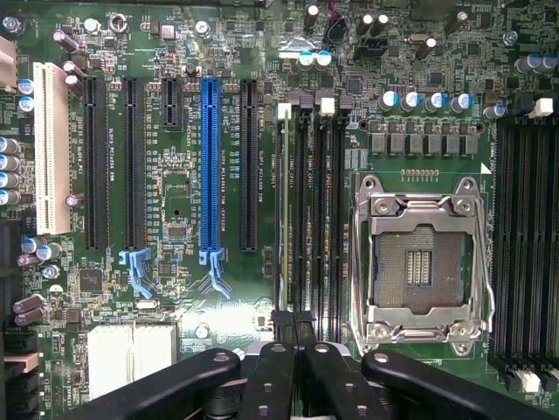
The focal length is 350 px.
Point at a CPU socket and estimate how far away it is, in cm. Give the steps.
Pixel: (424, 262)
Edges: (421, 341), (423, 194)
Size in pixels = sqrt((423 - 421)^2 + (341 - 194)^2) = 147 px
Physical size ≈ 8.3 cm
Depth = focal length * physical size / size in pixels = 350 * 8.3 / 147 = 19.8 cm
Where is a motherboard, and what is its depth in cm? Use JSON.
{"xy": [175, 183], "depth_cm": 18.9}
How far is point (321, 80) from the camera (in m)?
0.189
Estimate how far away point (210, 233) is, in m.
0.184
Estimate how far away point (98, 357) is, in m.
0.181
